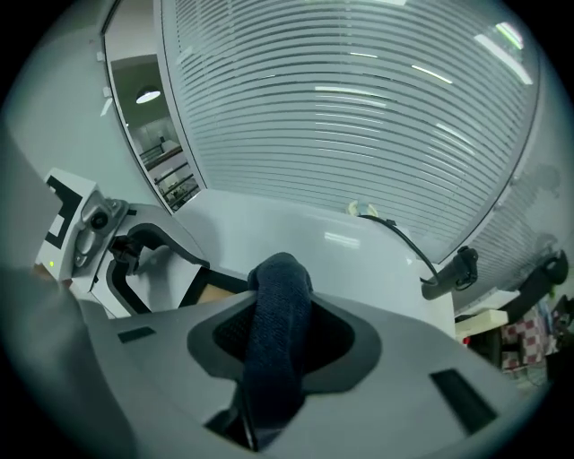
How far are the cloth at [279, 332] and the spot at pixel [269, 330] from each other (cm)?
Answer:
Roughly 0.6 centimetres in a straight line.
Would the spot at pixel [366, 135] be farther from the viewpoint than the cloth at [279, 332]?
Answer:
yes
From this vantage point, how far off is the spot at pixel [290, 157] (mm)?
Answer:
I'd estimate 357 millimetres.
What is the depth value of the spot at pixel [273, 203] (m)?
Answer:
Depth: 0.236 metres.
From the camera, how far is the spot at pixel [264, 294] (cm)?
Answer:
It's about 8.4 centimetres away.
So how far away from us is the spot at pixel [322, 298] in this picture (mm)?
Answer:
87 millimetres from the camera.
